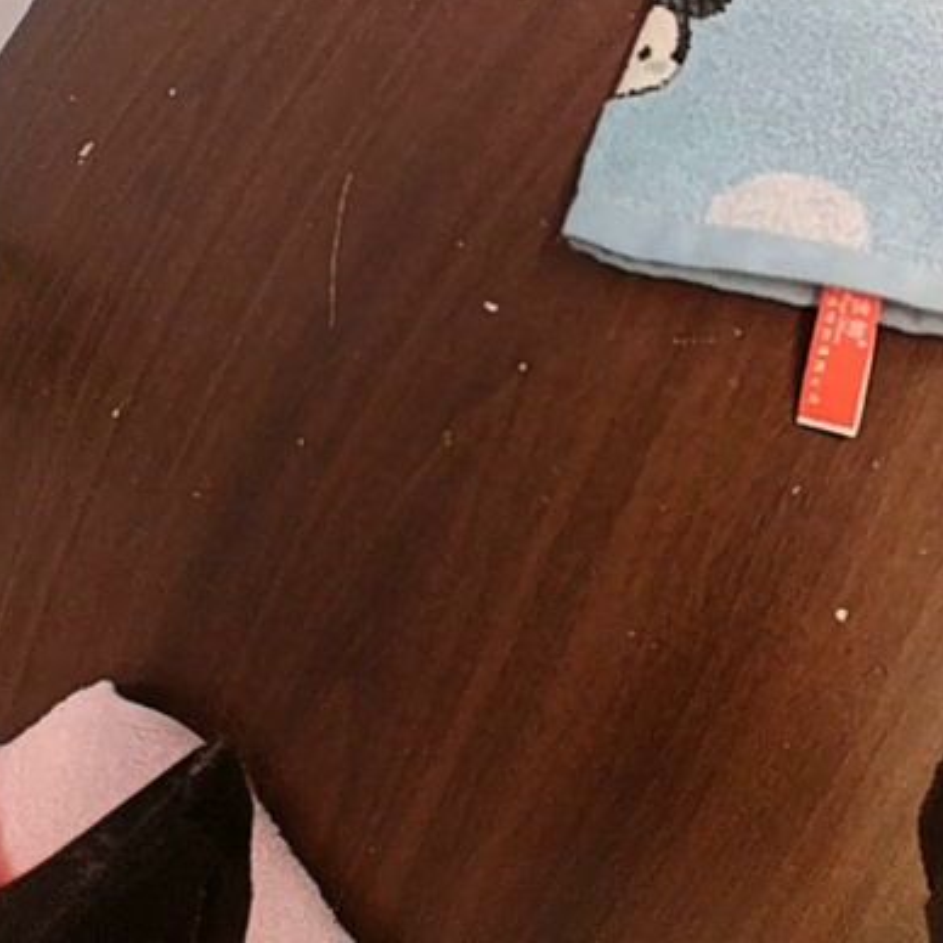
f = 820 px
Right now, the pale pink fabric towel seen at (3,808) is 25.2 cm from the gripper tips.
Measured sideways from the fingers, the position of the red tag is 6.1 cm right.
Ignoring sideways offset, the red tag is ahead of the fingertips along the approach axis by 11.3 cm.
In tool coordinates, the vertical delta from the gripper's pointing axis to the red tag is 1.4 cm up.
